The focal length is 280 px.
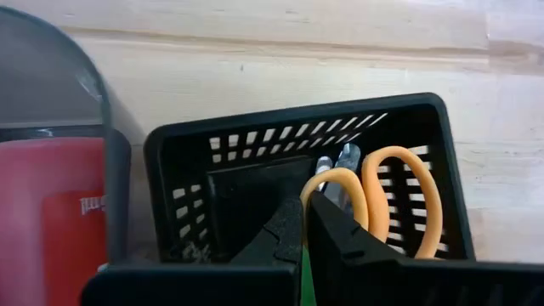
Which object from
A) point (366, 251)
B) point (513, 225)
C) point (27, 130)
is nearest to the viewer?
point (366, 251)

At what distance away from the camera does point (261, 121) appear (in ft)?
0.31

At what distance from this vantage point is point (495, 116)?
17.5 centimetres

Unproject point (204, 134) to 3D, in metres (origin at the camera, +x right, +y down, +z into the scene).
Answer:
(-0.024, -0.007, 0.093)

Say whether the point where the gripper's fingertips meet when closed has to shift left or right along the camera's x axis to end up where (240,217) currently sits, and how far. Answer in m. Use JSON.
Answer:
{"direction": "left", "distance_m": 0.027}

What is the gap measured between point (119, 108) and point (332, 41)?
0.389ft

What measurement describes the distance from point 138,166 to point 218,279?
117 mm

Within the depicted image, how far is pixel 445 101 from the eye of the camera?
0.552ft

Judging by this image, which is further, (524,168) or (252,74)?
(524,168)

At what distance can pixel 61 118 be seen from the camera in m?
0.13

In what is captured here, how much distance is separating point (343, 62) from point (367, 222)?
9.4 cm

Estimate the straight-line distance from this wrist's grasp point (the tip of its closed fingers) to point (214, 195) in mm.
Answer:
49

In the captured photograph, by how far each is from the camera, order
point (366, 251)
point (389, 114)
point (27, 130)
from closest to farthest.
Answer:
point (366, 251)
point (389, 114)
point (27, 130)

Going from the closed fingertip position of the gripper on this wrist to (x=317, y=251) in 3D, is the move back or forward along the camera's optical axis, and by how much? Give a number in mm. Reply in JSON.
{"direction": "back", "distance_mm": 31}

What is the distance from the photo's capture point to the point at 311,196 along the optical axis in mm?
99

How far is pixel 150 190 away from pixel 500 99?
0.21 m

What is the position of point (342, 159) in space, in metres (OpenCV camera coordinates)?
(0.035, 0.002, 0.142)

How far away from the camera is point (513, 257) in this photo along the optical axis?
17.1cm

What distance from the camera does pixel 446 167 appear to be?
10.4 cm

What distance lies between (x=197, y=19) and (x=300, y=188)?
103 mm

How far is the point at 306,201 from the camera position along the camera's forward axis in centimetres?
9.6

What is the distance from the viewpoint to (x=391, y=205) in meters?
0.13

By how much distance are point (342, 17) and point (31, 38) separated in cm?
15.8

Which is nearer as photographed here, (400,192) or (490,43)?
(400,192)

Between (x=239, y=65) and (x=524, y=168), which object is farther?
(x=524, y=168)

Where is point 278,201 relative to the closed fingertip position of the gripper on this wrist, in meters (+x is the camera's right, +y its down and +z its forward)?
(-0.008, 0.004, 0.034)

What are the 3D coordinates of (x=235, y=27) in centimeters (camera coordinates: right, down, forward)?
(-2.1, -6.8, 14.5)
